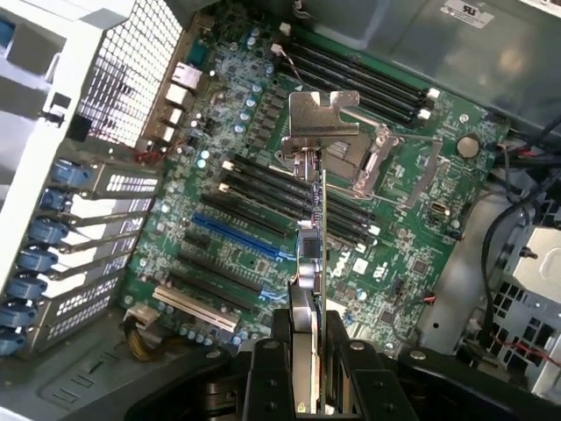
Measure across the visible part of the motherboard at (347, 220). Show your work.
Actual span ≈ 28.9 cm
Edges: (168, 153), (448, 258)
Span in pixels = √((448 - 168)² + (258 - 153)²) = 299 px
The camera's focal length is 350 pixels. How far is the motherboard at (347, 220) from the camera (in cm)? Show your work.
Distance = focal length × actual span / span in pixels = 350 × 28.9 / 299 = 33.8 cm
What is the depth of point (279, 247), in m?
0.335
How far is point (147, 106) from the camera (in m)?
0.291
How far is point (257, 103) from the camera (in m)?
0.329
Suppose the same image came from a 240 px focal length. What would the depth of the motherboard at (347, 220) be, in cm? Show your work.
Distance = focal length × actual span / span in pixels = 240 × 28.9 / 299 = 23.2 cm
